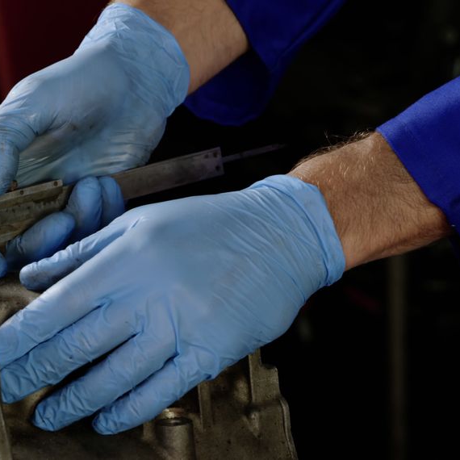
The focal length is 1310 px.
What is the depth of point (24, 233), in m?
0.75
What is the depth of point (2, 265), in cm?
72.4
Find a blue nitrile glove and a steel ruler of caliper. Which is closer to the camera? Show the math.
Blue nitrile glove: at (166, 302), depth ≈ 67.9 cm
Steel ruler of caliper: at (38, 204), depth ≈ 75.0 cm
Comparison: 67.9 < 75.0
Answer: blue nitrile glove
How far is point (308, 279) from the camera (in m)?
0.73
